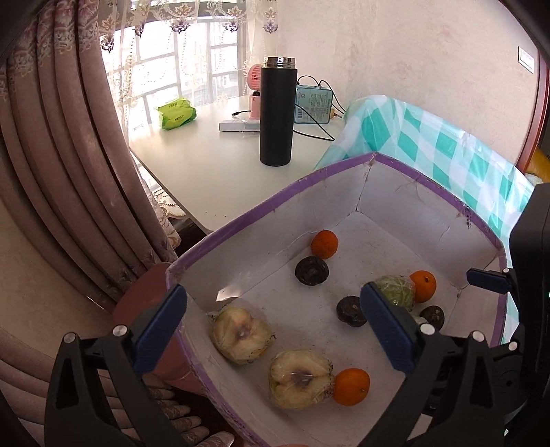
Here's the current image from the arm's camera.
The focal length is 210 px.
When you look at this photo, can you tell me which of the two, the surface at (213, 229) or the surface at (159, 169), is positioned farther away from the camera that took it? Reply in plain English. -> It would be the surface at (159, 169).
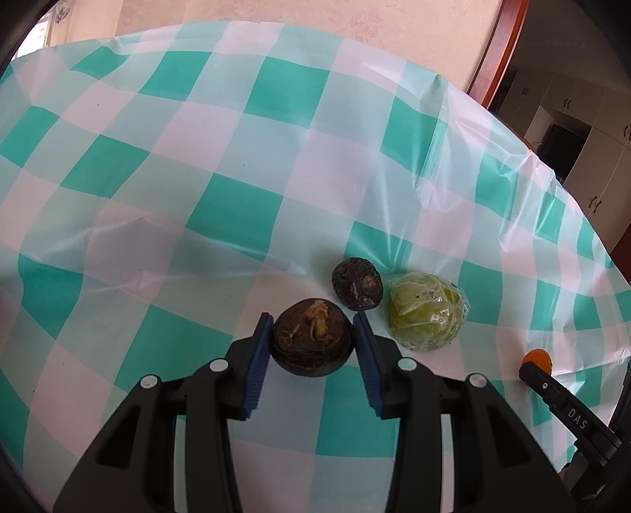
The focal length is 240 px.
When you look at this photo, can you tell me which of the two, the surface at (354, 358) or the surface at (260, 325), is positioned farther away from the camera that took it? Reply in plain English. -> It would be the surface at (354, 358).
